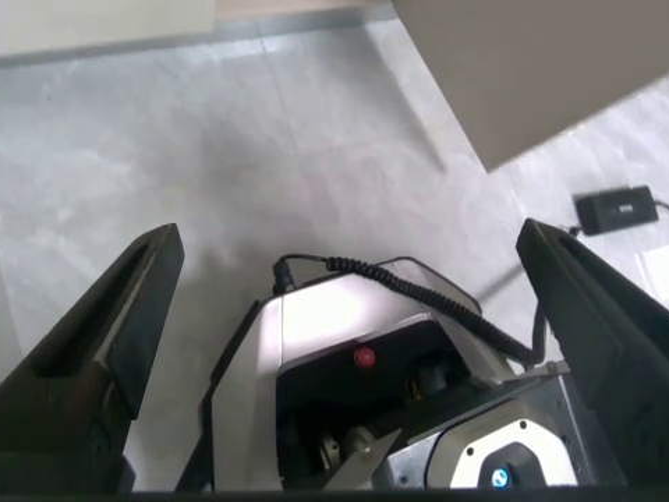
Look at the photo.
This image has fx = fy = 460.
how far is the black adapter at 612,209 from the point at 193,82 in real life
(A) 206.4 cm
(B) 101.6 cm
Answer: B
how far is the point at 484,225 from the point at 3,141 in real life
(A) 46.8 cm
(B) 97.1 cm
Answer: B
how far is the point at 604,67 from the point at 372,205 in real life
(A) 101.9 cm
(B) 47.0 cm
(C) 21.7 cm
Answer: B
how far is the point at 379,66 from the point at 474,269 in real life
(A) 50.7 cm
(B) 96.6 cm
Answer: A
Depth to the point at 193,82, please.
(A) 46.9 cm
(B) 89.0 cm
Answer: B
What distance separates the black adapter at 612,209 from the camera?
(A) 75.7 cm
(B) 113.3 cm
Answer: B
Depth of the point at 372,205 from the viewer?
(A) 97.2 cm
(B) 145.6 cm
(C) 64.9 cm
Answer: A
